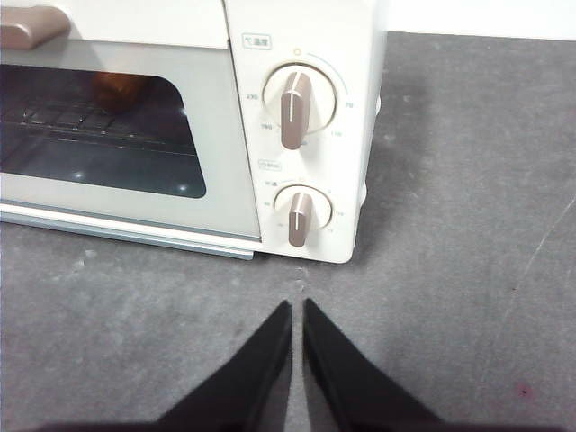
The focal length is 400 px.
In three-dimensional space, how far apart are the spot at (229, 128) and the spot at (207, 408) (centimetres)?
I'd say 17.4 cm.
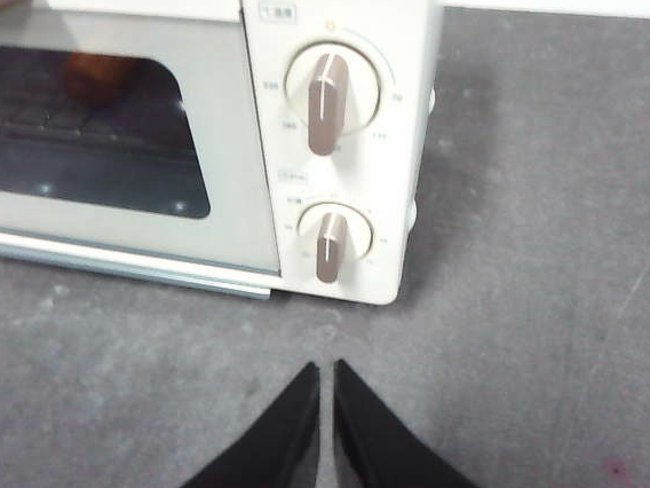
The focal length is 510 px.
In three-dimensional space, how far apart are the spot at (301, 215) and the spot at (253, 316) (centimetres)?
I'd say 9.2 cm.
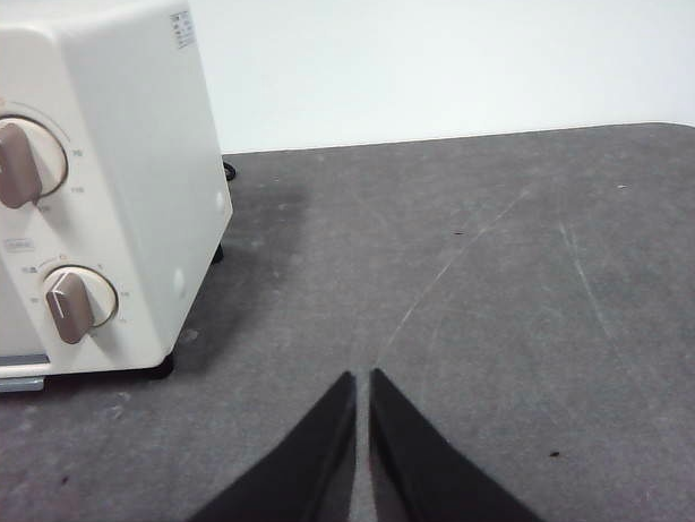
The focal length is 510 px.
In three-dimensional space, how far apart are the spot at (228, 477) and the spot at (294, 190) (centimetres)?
I'd say 37.5 cm.
